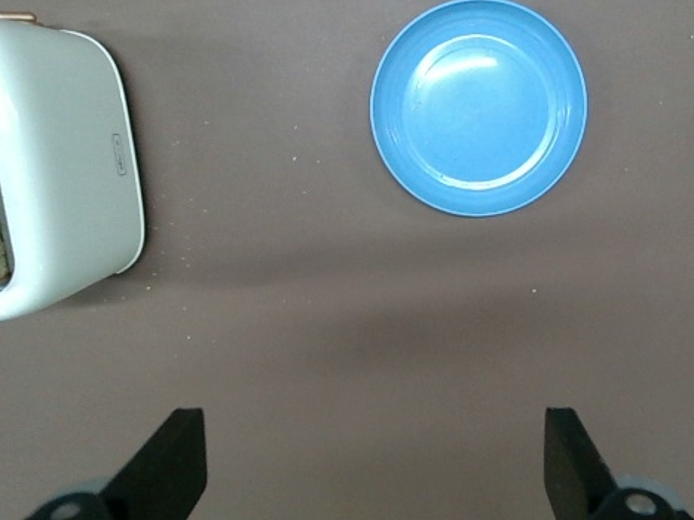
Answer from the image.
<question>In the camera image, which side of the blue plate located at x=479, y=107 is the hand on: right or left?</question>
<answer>left</answer>
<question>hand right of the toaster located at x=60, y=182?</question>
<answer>Yes</answer>
